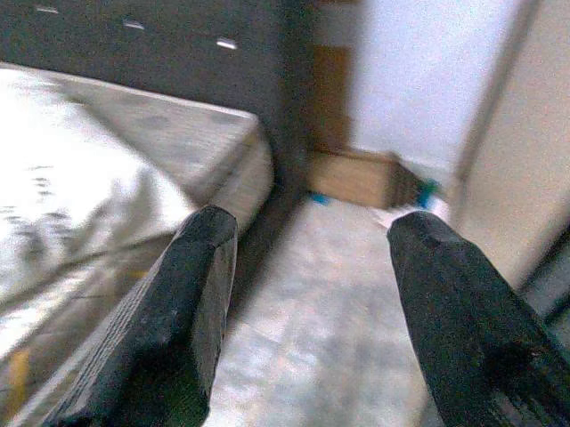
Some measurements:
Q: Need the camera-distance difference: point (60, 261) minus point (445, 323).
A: 47.5 centimetres.
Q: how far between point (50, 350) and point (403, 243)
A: 57.8 centimetres.
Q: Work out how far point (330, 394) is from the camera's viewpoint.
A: 83.0 centimetres.
